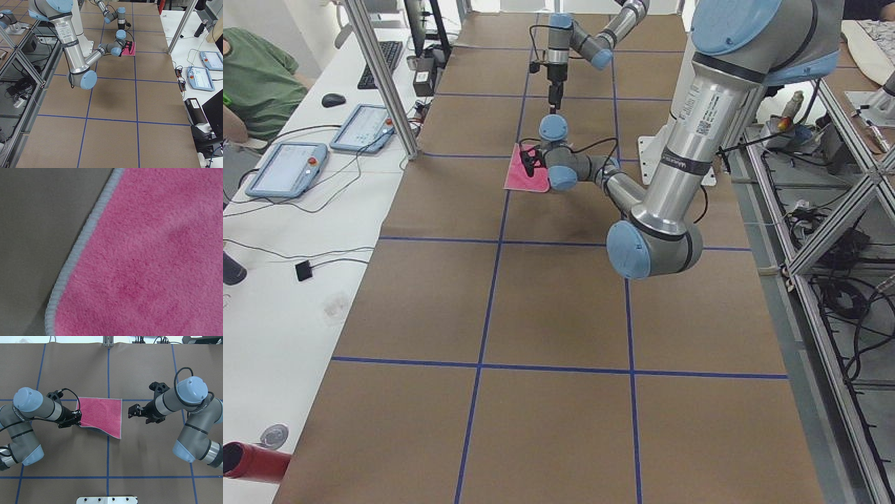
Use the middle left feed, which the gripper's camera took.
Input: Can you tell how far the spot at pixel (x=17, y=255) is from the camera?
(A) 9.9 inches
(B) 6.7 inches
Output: B
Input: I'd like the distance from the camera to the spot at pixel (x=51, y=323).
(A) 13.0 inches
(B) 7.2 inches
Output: B
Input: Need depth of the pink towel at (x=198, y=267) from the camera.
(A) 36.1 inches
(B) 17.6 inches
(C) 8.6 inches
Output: C
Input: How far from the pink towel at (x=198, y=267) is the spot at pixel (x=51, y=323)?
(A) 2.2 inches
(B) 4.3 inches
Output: B
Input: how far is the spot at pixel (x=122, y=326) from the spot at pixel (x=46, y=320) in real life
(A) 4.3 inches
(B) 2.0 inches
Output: B
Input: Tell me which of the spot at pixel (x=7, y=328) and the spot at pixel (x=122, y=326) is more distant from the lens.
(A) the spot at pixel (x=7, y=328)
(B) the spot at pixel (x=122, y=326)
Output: B
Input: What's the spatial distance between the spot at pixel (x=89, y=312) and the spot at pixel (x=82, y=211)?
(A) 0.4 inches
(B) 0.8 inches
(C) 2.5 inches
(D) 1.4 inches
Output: C
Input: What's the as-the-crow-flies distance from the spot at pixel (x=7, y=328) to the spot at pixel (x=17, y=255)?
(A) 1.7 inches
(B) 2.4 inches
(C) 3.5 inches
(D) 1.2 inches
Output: A
